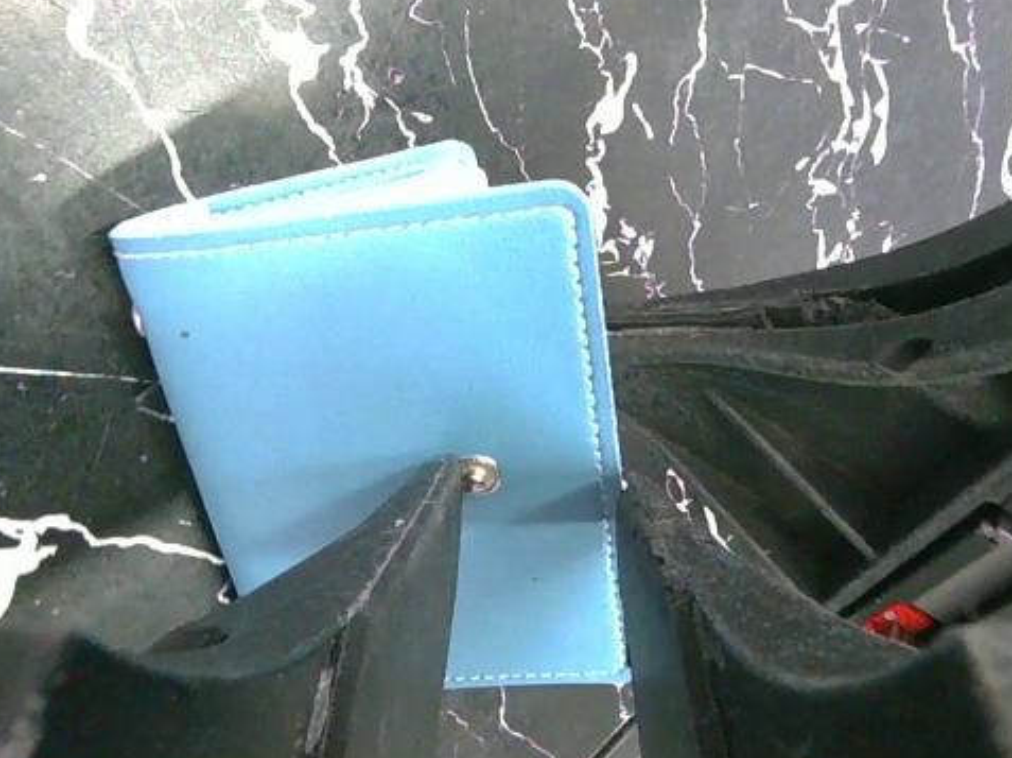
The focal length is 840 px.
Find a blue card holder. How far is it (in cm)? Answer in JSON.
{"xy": [359, 321], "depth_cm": 14.0}
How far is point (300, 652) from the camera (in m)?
0.07
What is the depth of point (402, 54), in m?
0.17
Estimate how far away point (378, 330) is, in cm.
14.1
